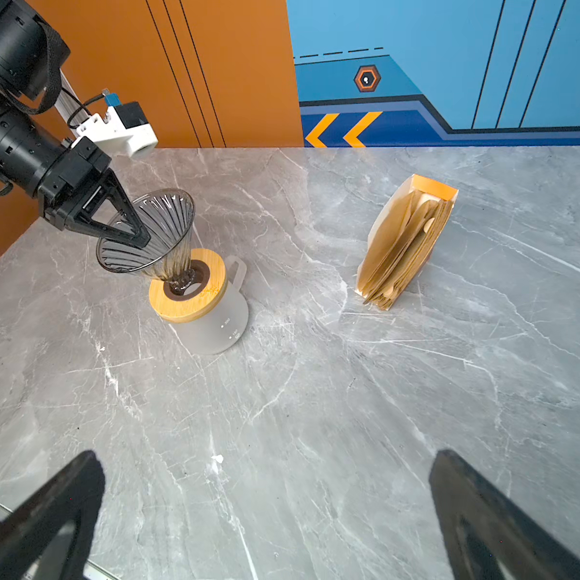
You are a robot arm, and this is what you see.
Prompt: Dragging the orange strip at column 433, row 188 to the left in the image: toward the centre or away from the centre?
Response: toward the centre

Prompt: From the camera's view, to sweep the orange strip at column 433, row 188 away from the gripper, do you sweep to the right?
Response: yes

